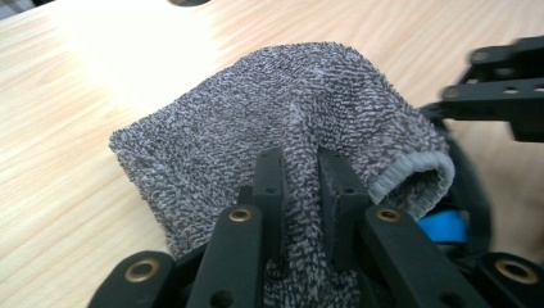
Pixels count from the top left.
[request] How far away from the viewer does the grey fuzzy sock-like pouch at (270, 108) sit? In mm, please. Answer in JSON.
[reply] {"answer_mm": 115}
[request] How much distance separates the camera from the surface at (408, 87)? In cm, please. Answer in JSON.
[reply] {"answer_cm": 20.3}
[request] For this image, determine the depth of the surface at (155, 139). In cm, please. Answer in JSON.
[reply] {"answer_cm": 11.4}
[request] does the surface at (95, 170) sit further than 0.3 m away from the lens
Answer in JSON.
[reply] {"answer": false}
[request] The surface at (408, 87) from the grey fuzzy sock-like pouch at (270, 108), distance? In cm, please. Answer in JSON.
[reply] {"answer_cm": 13.7}
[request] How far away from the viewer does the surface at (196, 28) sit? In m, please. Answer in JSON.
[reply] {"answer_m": 0.244}
